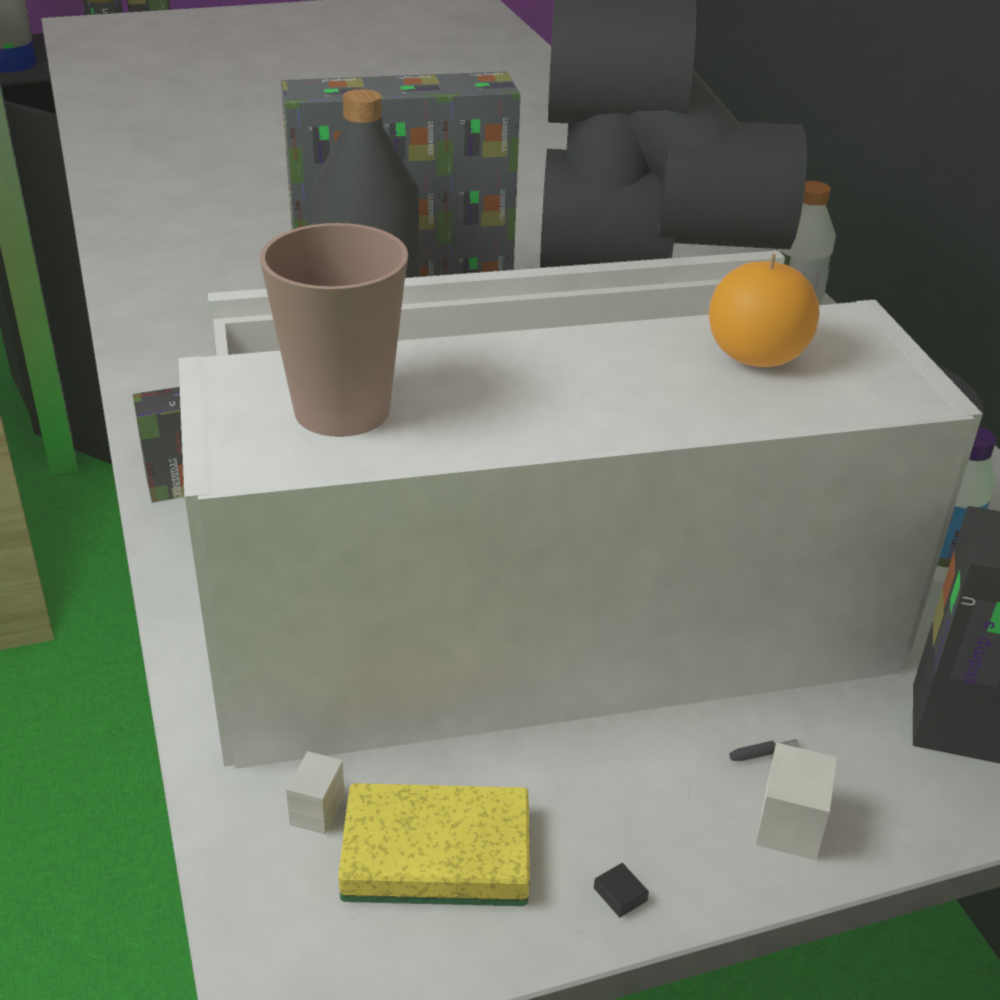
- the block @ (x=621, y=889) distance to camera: 78.5 cm.
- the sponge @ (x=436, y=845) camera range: 79.0 cm.
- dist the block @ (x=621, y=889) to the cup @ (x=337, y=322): 37.9 cm.
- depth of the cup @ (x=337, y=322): 72.8 cm.
